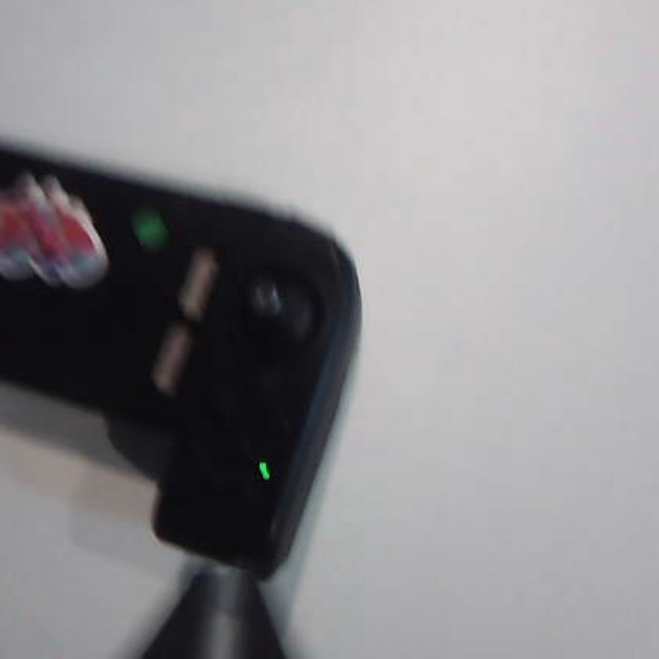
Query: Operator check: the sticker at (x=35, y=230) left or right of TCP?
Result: That's left.
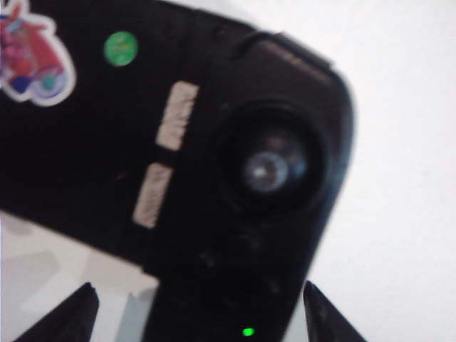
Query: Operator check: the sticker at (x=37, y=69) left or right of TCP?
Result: That's left.
